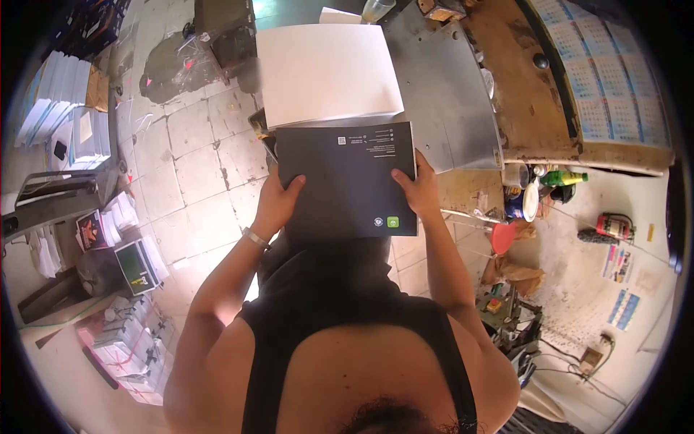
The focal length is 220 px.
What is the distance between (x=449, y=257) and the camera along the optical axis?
0.384m

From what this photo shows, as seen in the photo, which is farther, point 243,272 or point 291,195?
point 291,195

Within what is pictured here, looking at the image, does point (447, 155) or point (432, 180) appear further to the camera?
point (447, 155)

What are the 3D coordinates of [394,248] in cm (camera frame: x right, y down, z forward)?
(35.1, 20.4, 144.2)

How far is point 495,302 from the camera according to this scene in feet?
3.382

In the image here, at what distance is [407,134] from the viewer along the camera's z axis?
16.93 inches

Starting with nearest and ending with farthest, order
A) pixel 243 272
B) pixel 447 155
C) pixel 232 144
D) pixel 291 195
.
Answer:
1. pixel 243 272
2. pixel 291 195
3. pixel 447 155
4. pixel 232 144

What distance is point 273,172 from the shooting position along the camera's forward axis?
1.347ft

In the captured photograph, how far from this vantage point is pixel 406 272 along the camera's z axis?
1426mm

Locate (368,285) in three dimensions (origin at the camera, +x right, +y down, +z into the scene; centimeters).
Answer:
(6.1, 15.4, 48.5)

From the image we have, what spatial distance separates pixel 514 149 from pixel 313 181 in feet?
1.520

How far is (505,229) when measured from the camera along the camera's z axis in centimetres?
118.8

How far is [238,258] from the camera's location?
1.171ft

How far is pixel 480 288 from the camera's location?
5.453ft

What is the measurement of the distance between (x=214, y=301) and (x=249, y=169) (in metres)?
0.938

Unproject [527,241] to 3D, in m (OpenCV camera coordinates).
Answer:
(1.426, 0.181, 1.258)

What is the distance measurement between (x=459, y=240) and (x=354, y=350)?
5.360 ft

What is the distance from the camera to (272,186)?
1.306 ft

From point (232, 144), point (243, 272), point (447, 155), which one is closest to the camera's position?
point (243, 272)

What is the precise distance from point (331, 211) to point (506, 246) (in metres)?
1.382

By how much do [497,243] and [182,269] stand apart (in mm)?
1898

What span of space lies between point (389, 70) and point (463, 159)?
0.998 ft

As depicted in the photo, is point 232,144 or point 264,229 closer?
point 264,229
